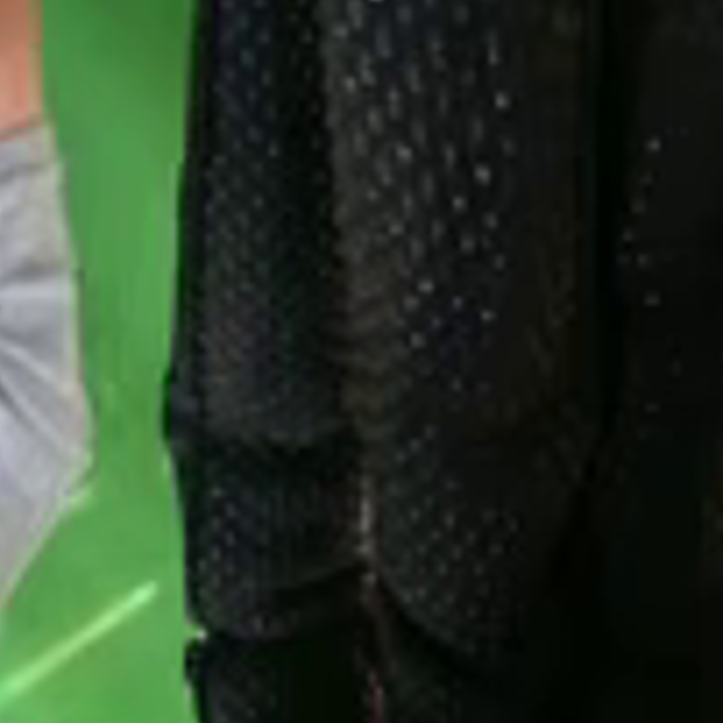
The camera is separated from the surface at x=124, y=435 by 1164 millimeters.
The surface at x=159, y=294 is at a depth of 1106 millimeters.
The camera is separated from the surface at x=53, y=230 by 735 millimeters.
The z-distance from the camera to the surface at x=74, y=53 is 1007 millimeters.
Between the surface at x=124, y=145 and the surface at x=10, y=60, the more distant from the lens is the surface at x=124, y=145.
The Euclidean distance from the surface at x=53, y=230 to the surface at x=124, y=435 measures 448 millimeters.
